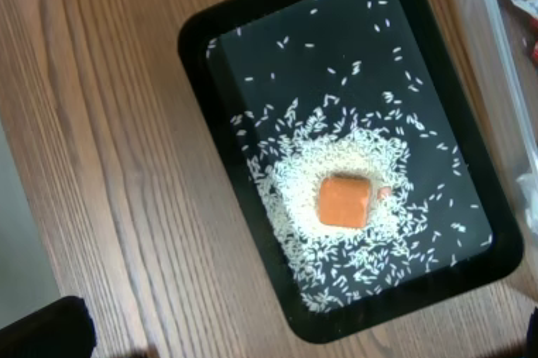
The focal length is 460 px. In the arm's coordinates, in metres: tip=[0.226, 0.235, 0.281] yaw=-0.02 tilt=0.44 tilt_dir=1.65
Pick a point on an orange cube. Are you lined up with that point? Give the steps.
Orange cube: at (343, 200)
Spot straight below the gripper: (324, 198)
Gap right in the picture ~ 0.015 m
Gap up in the picture ~ -0.002 m
Picture right, in the arm's axes = (cos(yaw), sin(yaw)) = (cos(-0.02), sin(-0.02)) = (1.000, -0.020)
Picture up, in the arm's axes = (-sin(yaw), cos(yaw)) = (0.020, 1.000)
Move = gap right * picture right + gap up * picture up = 0.015 * (1.000, -0.020) + (-0.002) * (0.020, 1.000) = (0.015, -0.002) m
Goal = tip + move = (0.226, 0.235) + (0.015, -0.002) = (0.241, 0.233) m
Length of the move = sqrt(0.015**2 + (-0.002)**2) = 0.015 m
Lined up (within 0.02 m)? 0.015 < 0.02, so yes
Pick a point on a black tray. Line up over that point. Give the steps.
Black tray: at (280, 61)
Spot straight below the gripper: (324, 198)
Gap right in the picture ~ -0.038 m
Gap up in the picture ~ 0.111 m
Picture right, in the arm's axes = (cos(yaw), sin(yaw)) = (cos(-0.02), sin(-0.02)) = (1.000, -0.020)
Picture up, in the arm's axes = (-sin(yaw), cos(yaw)) = (0.020, 1.000)
Move = gap right * picture right + gap up * picture up = -0.038 * (1.000, -0.020) + 0.111 * (0.020, 1.000) = (-0.036, 0.112) m
Goal = tip + move = (0.226, 0.235) + (-0.036, 0.112) = (0.190, 0.347) m
Length of the move = sqrt((-0.036)**2 + 0.112**2) = 0.118 m
Lined up to begin with (within 0.02 m)? 0.118 >= 0.02, so no
